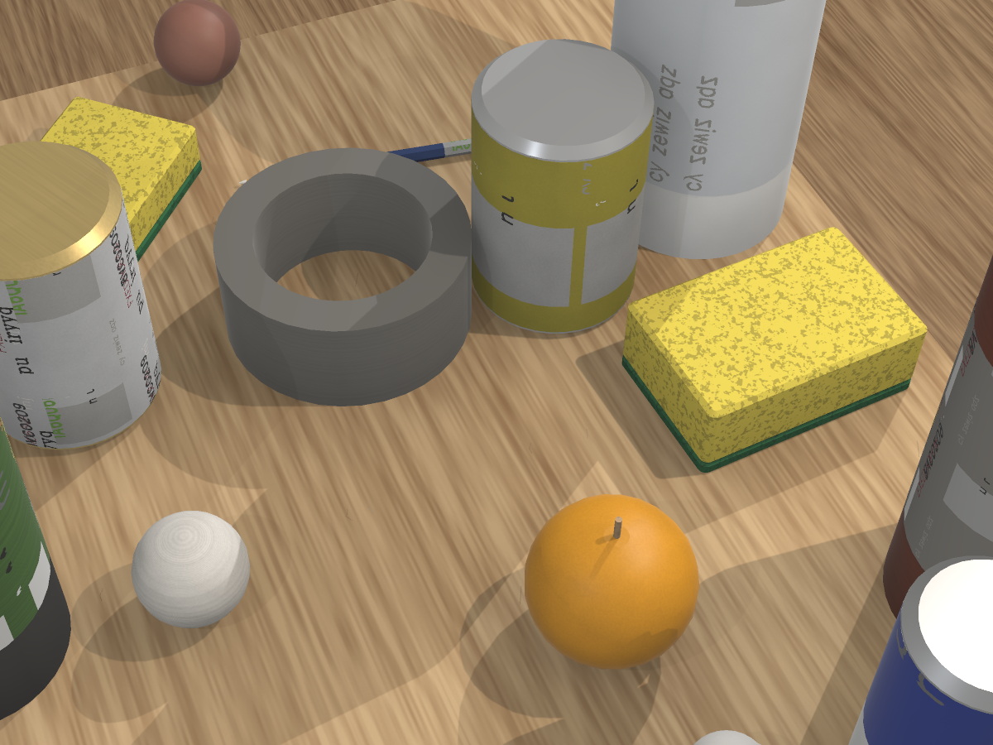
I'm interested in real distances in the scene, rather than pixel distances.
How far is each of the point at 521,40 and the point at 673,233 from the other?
0.171m

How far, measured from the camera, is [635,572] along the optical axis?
1.856ft

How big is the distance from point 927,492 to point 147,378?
31.5 cm

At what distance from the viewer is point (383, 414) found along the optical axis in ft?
2.240

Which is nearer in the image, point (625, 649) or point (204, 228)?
point (625, 649)

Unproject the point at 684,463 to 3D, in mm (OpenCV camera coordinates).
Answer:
(78, 38, 668)

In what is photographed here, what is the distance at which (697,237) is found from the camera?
0.733 meters

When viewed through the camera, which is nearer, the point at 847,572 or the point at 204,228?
the point at 847,572

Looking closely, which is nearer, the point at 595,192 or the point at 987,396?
the point at 987,396

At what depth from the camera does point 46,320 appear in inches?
23.81

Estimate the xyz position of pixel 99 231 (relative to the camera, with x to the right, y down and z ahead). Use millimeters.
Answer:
(-147, -52, 599)

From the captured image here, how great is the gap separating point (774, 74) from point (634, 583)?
0.760ft

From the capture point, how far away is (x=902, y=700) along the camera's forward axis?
1.561 ft

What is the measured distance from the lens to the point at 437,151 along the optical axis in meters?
0.780

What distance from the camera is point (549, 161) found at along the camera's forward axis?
24.83 inches

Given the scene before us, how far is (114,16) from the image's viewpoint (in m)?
2.336

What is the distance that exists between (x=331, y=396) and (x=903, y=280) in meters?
1.462

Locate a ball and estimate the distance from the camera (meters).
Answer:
(190, 569), 0.584 meters
